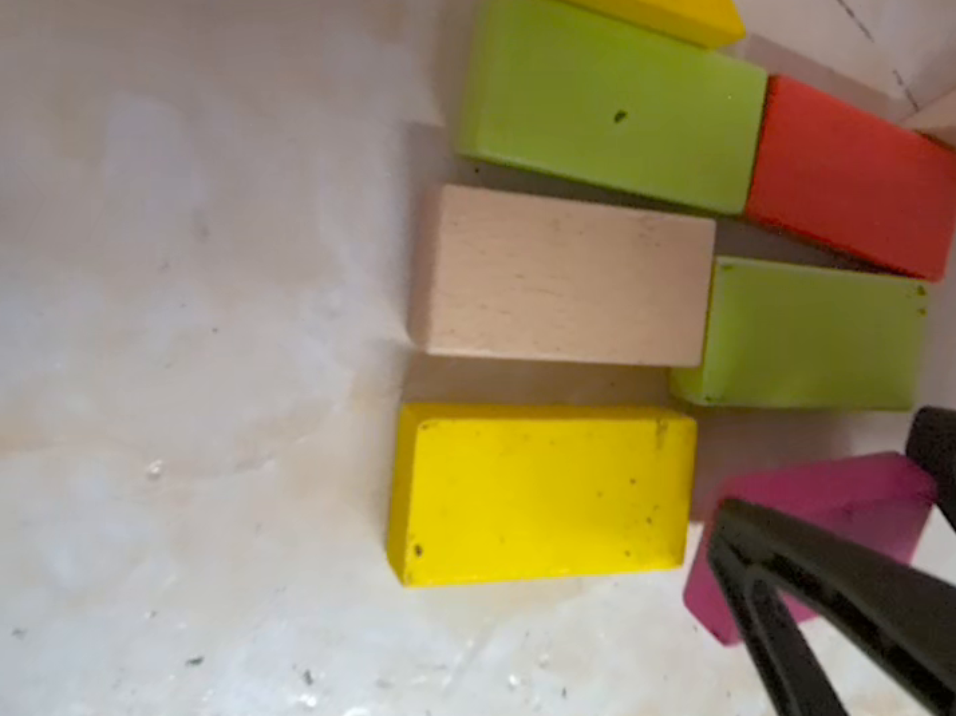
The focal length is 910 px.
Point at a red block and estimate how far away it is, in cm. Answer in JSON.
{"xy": [856, 182], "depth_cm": 20.1}
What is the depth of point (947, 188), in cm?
21.3
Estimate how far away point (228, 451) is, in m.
0.164
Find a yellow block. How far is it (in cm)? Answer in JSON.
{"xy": [534, 494], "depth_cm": 17.5}
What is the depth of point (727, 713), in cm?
21.6
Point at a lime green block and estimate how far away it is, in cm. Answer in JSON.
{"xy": [605, 103], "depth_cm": 17.5}
